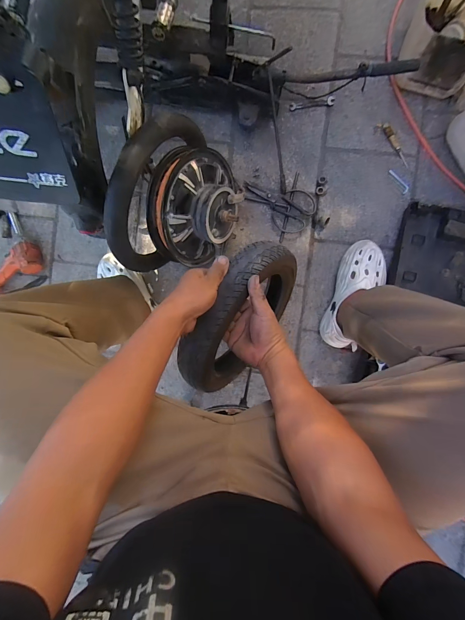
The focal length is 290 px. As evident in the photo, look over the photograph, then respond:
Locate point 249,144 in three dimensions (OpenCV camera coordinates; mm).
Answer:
(49, -463, 824)

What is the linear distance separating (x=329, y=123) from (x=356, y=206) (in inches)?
9.73

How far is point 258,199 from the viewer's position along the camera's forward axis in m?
0.803

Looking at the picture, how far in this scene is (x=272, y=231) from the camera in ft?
2.635

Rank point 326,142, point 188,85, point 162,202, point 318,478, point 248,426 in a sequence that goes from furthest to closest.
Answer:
point 326,142, point 188,85, point 162,202, point 248,426, point 318,478

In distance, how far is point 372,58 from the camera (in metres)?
0.822

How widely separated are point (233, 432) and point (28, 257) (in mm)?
747

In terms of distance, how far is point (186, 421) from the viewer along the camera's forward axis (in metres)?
0.415

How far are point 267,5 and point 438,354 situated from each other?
1.093 metres

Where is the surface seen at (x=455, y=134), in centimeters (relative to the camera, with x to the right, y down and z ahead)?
(56.7, -44.9, 75.1)

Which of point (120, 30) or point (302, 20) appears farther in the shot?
point (302, 20)

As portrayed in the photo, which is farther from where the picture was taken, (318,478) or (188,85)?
(188,85)

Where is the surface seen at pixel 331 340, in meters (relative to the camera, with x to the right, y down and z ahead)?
(0.249, 0.077, 0.741)

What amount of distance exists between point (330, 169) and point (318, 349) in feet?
1.610

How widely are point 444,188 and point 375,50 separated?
43.6 cm

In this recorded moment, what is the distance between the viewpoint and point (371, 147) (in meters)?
0.802

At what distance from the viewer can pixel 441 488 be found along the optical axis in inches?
12.83

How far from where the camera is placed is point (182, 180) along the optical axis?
23.48 inches

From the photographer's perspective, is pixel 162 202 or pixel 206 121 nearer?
pixel 162 202

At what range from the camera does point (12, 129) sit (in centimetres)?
27.6

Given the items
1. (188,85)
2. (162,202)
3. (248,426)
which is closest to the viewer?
(248,426)

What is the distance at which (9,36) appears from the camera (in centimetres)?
24.4

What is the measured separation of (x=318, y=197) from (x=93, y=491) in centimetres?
79.7
